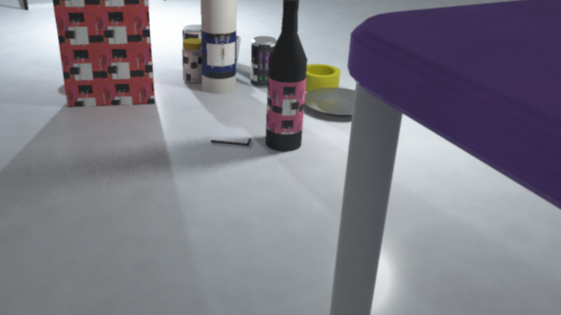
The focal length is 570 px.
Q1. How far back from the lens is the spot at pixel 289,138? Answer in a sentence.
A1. The depth is 1.15 meters.

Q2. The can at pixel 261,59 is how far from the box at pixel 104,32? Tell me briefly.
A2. About 0.39 meters apart.

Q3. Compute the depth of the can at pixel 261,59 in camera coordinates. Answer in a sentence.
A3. That's 1.44 meters.

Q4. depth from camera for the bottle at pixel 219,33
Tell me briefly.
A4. Roughly 1.36 meters.

